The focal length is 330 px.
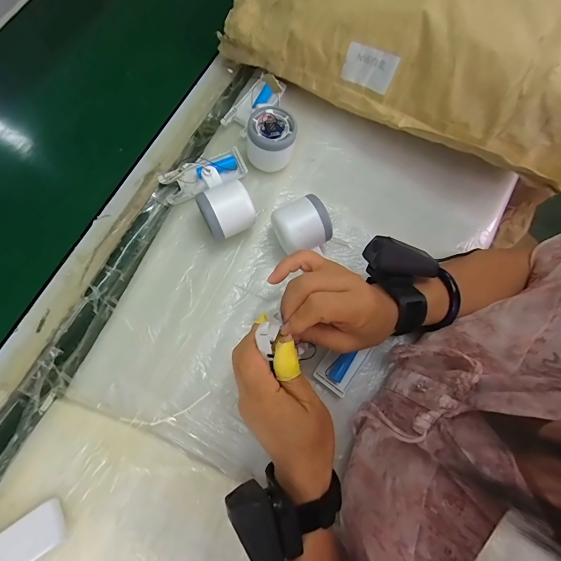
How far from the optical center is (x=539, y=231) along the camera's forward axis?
1.327m

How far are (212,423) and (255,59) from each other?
0.450 m

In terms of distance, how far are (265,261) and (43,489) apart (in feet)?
1.068

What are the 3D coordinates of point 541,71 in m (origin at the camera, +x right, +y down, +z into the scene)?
(0.262, -0.213, 0.356)

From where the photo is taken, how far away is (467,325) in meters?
0.325

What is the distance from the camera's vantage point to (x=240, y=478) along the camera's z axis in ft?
1.127

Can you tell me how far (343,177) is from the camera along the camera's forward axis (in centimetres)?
45.1

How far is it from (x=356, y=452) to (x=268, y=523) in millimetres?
117

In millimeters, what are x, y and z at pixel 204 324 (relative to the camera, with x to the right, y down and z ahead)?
(-90, 50, 384)

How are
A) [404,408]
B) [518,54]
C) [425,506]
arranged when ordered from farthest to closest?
[518,54], [404,408], [425,506]

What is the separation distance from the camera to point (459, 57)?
1.133 ft

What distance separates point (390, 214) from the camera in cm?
45.6

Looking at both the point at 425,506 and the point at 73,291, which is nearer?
the point at 425,506

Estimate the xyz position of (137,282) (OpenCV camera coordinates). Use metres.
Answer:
(-0.169, 0.001, 0.381)

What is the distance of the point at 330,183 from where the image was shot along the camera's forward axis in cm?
44.5

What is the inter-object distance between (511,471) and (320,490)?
0.424ft

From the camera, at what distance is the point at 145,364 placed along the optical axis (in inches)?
14.26

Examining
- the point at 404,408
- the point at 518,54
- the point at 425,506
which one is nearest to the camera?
the point at 425,506

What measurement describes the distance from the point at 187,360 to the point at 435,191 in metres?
0.385

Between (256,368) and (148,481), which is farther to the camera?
(148,481)

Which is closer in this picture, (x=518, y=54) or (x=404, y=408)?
(x=404, y=408)

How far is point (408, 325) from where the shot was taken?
33.2 centimetres

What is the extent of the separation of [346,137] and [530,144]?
0.661 ft
